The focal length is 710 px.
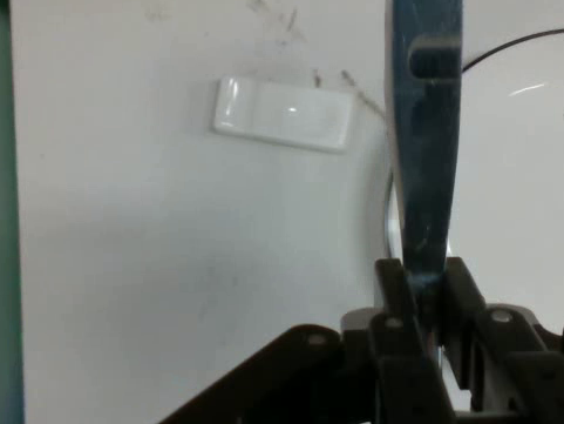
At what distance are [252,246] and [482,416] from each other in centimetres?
28.4

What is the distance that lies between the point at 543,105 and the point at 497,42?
0.04m

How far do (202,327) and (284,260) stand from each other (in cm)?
6.1

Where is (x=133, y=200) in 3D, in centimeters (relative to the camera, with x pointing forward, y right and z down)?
(40.8, -8.4, -0.7)

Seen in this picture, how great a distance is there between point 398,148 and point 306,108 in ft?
0.68

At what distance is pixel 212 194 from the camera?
399 millimetres

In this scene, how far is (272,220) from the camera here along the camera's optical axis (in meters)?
0.39

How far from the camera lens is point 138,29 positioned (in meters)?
0.41

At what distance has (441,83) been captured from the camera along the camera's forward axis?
0.16m

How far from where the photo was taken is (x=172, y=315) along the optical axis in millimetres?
406

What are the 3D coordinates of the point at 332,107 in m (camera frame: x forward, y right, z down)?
(0.372, 0.027, -0.055)

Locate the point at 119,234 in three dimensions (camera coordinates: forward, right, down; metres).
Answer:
(0.409, -0.093, 0.013)

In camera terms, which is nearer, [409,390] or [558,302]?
[409,390]

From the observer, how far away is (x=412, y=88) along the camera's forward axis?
165mm

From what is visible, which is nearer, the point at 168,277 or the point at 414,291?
the point at 414,291

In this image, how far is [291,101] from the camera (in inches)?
14.83

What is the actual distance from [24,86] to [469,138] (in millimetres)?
253

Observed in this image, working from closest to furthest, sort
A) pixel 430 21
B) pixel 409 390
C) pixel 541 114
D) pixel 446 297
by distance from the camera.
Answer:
pixel 409 390 → pixel 430 21 → pixel 446 297 → pixel 541 114

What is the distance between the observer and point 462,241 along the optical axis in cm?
38.1

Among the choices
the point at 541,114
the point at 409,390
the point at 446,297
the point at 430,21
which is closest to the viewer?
the point at 409,390

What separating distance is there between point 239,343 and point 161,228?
0.259ft

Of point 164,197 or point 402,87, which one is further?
point 164,197

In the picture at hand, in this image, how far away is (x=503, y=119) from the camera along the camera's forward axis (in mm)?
379
